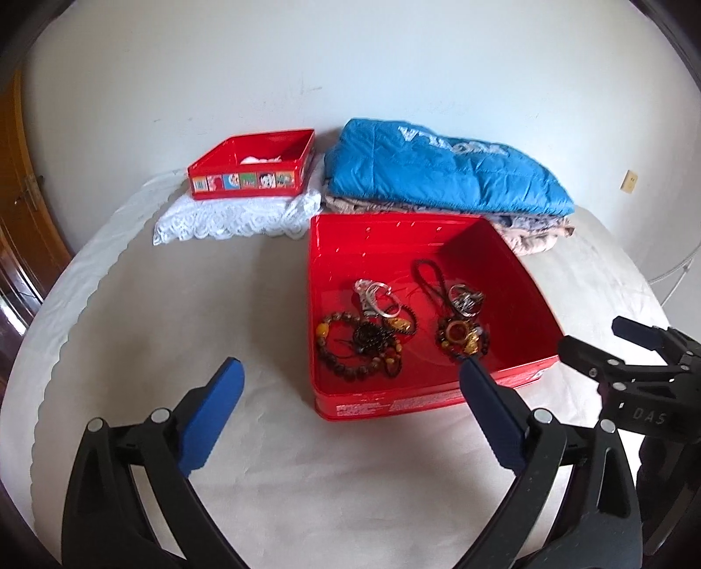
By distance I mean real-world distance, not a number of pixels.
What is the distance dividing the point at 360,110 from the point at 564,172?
2.097 ft

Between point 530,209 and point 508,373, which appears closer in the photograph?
point 508,373

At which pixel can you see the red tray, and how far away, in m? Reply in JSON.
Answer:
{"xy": [421, 405], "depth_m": 0.210}

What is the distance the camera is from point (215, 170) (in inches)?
16.10

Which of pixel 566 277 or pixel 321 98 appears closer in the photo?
pixel 566 277

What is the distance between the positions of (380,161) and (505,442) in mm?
408

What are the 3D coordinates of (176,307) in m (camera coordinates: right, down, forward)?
(-0.226, 0.024, 0.295)

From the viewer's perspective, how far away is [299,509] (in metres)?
0.16

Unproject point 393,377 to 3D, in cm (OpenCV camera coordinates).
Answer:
(4.1, 8.8, 25.2)

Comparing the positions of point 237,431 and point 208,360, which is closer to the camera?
point 237,431

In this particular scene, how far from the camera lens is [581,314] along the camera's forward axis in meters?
0.31

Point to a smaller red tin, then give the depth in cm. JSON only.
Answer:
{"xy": [254, 170], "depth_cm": 41.2}

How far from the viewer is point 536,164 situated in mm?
420

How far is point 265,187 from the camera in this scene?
1.434ft

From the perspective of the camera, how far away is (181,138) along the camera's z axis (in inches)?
21.90

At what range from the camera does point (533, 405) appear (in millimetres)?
223

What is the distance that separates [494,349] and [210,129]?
0.78 m

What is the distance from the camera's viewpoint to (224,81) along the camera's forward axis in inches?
18.12

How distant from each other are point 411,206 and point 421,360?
0.800 ft

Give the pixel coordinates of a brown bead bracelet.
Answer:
(346, 350)
